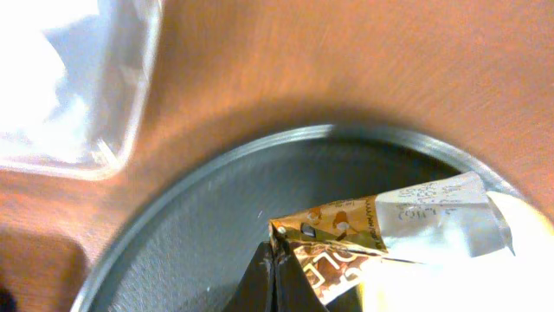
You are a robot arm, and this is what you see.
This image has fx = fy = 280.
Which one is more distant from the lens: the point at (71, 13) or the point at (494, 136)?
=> the point at (494, 136)
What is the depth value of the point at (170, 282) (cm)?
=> approx. 19.1 cm
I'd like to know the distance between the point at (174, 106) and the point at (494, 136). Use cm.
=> approx. 23.9 cm
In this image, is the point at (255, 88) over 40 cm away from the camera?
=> nope
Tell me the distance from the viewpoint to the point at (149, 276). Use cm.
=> approx. 18.9 cm
